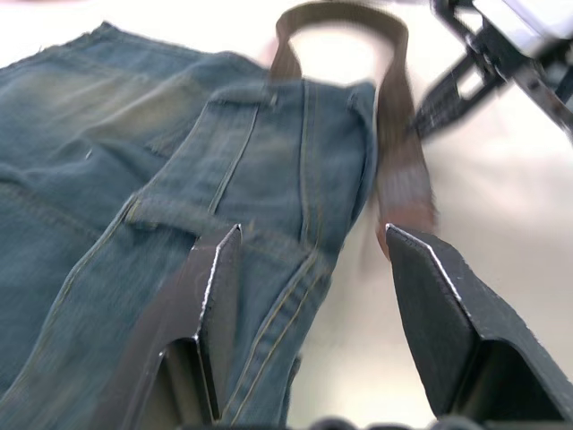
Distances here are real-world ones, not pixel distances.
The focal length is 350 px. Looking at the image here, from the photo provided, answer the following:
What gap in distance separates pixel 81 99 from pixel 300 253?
0.237 meters

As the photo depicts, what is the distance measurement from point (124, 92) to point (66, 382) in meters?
0.237

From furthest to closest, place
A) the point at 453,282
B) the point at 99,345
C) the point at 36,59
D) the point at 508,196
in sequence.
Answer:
the point at 36,59 > the point at 508,196 > the point at 99,345 > the point at 453,282

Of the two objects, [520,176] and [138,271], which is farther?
[520,176]

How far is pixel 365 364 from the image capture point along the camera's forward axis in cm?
15.8

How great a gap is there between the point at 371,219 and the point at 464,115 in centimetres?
9.4

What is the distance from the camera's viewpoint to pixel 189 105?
0.286 metres

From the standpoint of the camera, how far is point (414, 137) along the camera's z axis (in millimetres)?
247

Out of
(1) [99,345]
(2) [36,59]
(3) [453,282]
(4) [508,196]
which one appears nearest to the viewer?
(3) [453,282]

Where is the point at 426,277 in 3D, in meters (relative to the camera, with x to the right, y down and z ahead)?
(0.029, 0.013, 0.073)

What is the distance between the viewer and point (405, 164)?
23.1cm

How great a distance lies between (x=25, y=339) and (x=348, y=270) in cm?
15.8

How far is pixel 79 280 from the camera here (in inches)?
6.73

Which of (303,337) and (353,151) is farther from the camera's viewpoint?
(353,151)

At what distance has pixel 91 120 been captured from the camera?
26.7cm

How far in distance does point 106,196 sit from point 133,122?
0.079 metres

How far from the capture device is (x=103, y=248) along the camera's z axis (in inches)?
7.21

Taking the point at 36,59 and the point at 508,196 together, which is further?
the point at 36,59

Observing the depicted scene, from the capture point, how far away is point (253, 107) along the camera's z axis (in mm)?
277

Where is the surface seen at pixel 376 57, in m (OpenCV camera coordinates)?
(0.092, -0.157, 0.354)

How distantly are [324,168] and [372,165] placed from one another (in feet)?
0.104

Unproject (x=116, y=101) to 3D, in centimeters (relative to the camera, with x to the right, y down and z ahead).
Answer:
(-13.9, -9.2, 28.9)

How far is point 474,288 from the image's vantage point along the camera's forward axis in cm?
6.5
